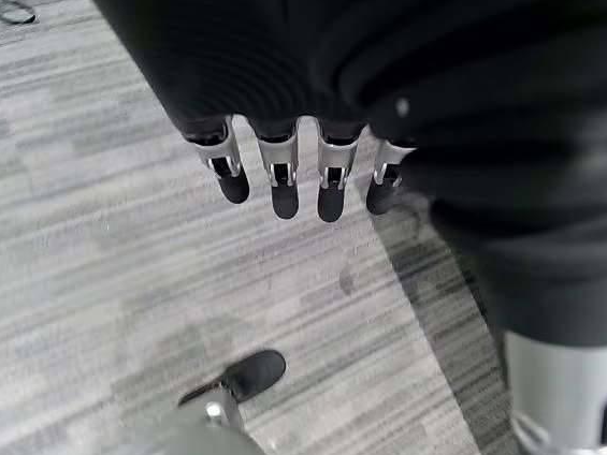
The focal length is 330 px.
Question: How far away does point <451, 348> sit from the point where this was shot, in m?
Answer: 0.65 meters.

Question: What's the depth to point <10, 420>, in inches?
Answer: 19 inches.

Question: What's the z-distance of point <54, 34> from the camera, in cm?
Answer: 65 centimeters.

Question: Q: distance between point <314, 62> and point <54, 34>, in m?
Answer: 0.80 meters.

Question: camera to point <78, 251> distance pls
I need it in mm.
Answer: 568 millimeters.

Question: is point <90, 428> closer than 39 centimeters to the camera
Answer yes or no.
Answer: No.

